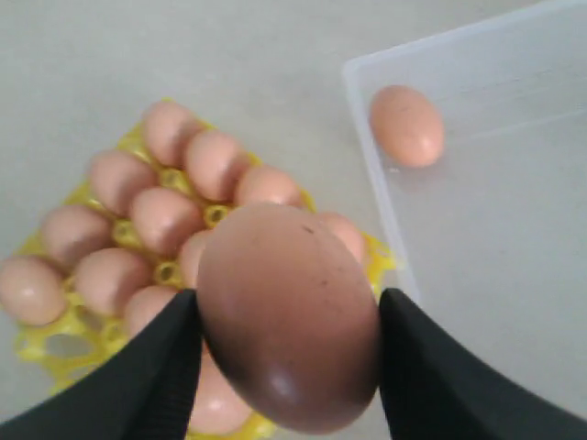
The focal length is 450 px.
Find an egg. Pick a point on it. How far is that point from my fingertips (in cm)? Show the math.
Where the fingertips would meet: at (289, 320), depth ≈ 12.0 cm
Egg: at (406, 123), depth ≈ 29.3 cm
Ahead = object depth − fingertip depth = 29.3 − 12.0 = 17.3 cm
Right of the fingertips ≈ 7.5 cm
Down from the fingertips ≈ -8.2 cm
Distance = √(ahead² + right² + down²) = √(17.3² + 7.5² + (-8.2)²) = 20.6 cm
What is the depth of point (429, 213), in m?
0.308
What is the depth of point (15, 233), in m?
0.406
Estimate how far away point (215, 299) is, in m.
0.102
